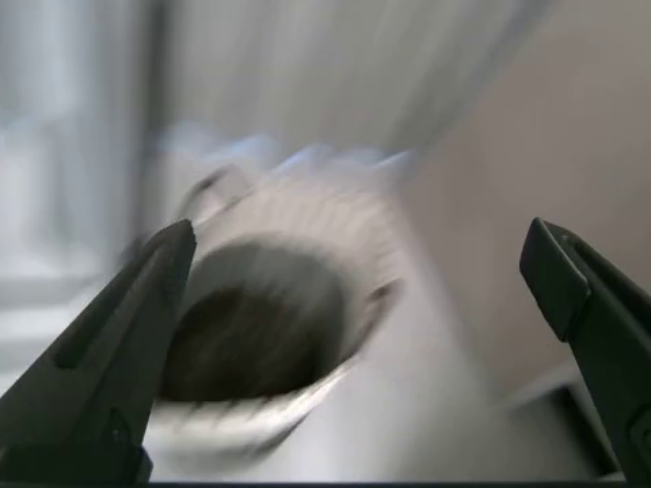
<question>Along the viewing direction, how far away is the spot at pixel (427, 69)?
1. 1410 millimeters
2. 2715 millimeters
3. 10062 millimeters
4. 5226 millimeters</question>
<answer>1. 1410 millimeters</answer>
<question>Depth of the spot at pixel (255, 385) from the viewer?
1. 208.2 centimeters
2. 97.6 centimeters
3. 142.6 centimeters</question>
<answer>2. 97.6 centimeters</answer>
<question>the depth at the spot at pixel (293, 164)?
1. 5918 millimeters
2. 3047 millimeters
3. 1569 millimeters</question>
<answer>3. 1569 millimeters</answer>
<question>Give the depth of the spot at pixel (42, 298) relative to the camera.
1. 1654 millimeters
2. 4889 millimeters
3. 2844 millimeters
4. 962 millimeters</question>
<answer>4. 962 millimeters</answer>
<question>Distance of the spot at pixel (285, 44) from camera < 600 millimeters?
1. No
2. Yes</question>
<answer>1. No</answer>
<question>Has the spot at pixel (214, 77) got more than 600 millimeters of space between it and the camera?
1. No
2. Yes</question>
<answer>2. Yes</answer>
